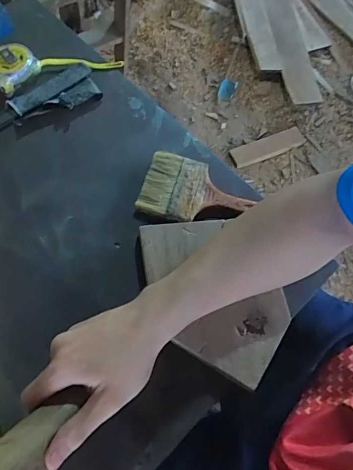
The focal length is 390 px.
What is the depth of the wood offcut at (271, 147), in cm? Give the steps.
Edge pixels: (232, 160), (303, 135)
Real span ≈ 28.6 cm
Span in the image = √((303 − 232)² + (160 − 135)²) = 75 px
Depth = focal length × real span / span in the image = 390 × 28.6 / 75 = 148.7 cm
